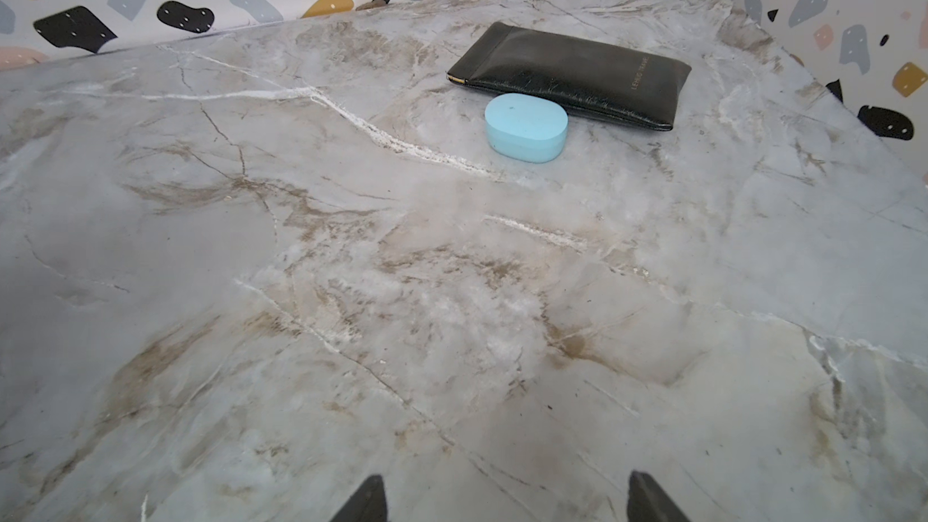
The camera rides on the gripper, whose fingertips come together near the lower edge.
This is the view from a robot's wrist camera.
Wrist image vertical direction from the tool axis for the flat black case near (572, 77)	up
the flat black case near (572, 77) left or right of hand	right
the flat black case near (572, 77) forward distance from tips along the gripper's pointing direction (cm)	25
